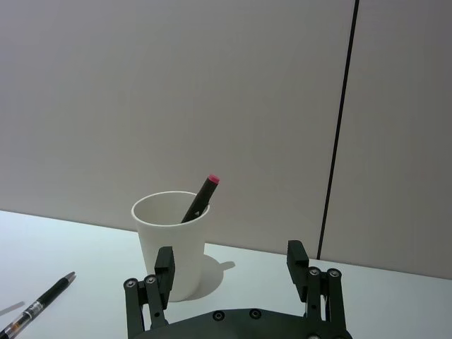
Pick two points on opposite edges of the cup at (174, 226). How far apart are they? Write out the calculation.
True span: about 12.9 cm
Edge pixels: (165, 191), (192, 292)
Apparent span = sqrt((192 - 165)^2 + (292 - 191)^2) = 105 px
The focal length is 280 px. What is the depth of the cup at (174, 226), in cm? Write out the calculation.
Depth = focal length * true span / apparent span = 280 * 12.9 / 105 = 34.4 cm
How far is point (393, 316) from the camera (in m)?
0.319
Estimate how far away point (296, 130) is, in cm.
35.7
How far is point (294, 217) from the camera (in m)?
0.396
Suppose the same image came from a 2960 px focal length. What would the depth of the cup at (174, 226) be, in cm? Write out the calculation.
Depth = focal length * true span / apparent span = 2960 * 12.9 / 105 = 363.7 cm
